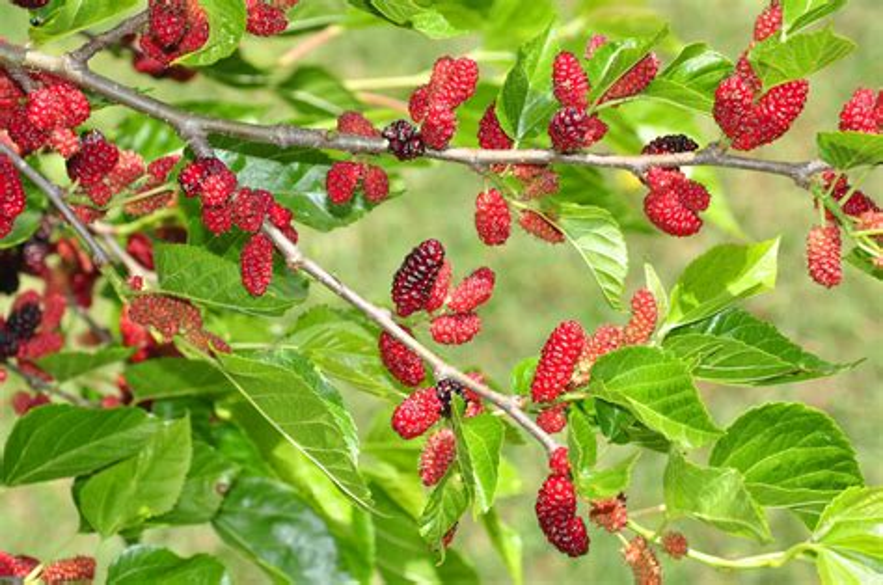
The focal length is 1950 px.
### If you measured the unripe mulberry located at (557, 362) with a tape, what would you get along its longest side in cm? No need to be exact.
About 2cm.

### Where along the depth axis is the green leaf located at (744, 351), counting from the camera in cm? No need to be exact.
Close to 52cm.

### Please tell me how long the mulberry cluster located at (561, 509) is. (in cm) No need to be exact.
I'd put the mulberry cluster located at (561, 509) at 3cm.

